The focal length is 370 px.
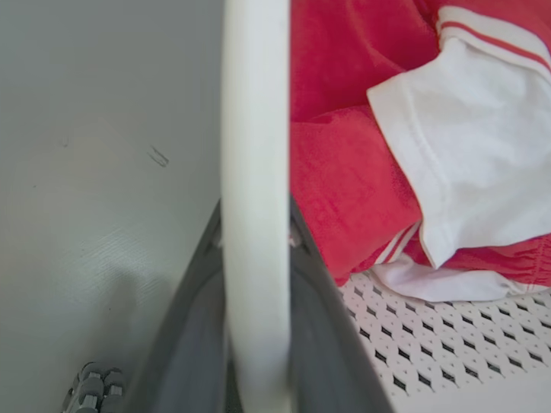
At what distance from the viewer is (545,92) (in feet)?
0.513

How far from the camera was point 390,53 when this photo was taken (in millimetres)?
167

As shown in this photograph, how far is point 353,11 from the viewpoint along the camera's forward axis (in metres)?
0.162

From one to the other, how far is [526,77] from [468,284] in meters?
0.098

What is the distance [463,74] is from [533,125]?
41 millimetres

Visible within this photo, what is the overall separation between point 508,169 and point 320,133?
8.6 centimetres

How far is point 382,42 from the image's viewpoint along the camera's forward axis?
166mm

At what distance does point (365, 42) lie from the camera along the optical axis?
163 millimetres

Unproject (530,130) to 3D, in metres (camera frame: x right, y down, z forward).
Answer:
(0.109, -0.033, 0.164)

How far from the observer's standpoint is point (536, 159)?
0.555ft

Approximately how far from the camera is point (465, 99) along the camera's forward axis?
6.08 inches

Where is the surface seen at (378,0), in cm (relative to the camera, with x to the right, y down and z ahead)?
(4.6, -9.2, 16.2)

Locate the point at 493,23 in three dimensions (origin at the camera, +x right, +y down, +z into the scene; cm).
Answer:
(8.8, -7.4, 15.0)

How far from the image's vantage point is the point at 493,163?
0.167 metres

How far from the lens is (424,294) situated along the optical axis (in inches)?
7.39
